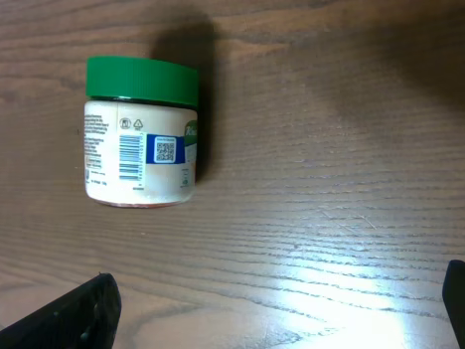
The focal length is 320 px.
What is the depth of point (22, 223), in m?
0.316
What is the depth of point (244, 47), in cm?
21.2
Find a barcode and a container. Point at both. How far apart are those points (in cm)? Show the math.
Barcode: at (131, 142), depth ≈ 17.6 cm
Container: at (142, 89), depth ≈ 17.5 cm
Difference across the image ≈ 2.9 cm
Depth difference = 17.6 - 17.5 = 0.1 cm
Total distance = √(difference across the image² + depth difference²) = √(2.9² + 0.1²) = 2.9 cm
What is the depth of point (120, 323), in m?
0.285
